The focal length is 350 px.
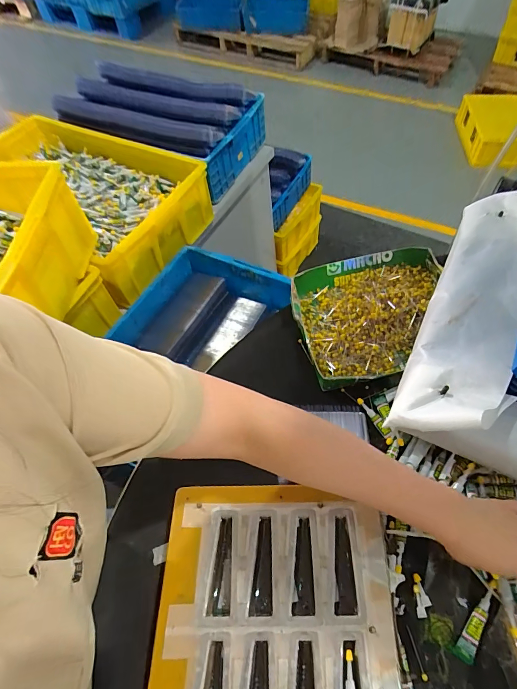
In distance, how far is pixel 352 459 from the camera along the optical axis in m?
0.292

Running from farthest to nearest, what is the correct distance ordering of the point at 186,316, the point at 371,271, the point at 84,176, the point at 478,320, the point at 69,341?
1. the point at 84,176
2. the point at 186,316
3. the point at 371,271
4. the point at 478,320
5. the point at 69,341

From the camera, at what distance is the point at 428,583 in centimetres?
33.4

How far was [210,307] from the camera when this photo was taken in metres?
0.922

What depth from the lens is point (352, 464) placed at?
0.954ft

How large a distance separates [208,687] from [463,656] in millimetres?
252

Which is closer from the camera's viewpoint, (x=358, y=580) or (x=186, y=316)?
(x=358, y=580)

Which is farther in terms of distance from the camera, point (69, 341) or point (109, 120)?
point (109, 120)

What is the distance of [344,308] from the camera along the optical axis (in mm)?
550

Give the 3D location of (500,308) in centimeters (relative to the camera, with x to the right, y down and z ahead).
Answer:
(31.3, -4.3, 43.3)

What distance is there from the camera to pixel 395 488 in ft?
0.942

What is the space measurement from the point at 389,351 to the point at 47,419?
443 millimetres

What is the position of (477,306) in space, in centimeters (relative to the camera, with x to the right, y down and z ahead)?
(28.9, -4.6, 44.4)

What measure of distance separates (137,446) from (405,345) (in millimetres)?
417

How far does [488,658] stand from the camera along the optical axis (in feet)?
0.954

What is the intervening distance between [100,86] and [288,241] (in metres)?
0.763

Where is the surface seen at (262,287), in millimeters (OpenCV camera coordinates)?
(22, -128, 912)

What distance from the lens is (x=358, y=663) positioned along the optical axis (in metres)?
0.279

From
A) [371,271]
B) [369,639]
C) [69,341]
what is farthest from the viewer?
[371,271]

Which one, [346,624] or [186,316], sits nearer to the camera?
[346,624]

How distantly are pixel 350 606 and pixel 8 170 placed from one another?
84.7 centimetres

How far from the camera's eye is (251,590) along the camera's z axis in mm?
325

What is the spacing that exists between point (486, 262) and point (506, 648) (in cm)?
47.4
